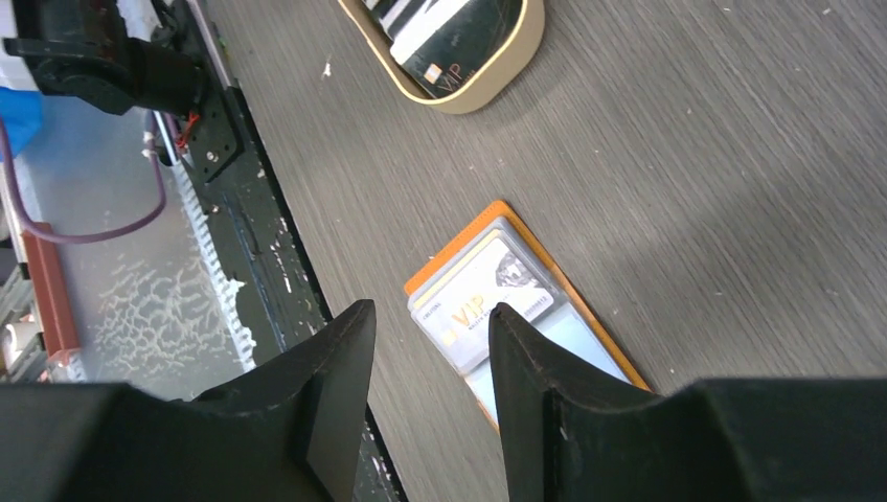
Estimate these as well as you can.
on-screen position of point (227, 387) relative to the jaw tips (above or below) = below
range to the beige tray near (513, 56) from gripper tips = 8 inches
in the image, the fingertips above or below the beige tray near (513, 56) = below
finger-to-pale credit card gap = 6 inches
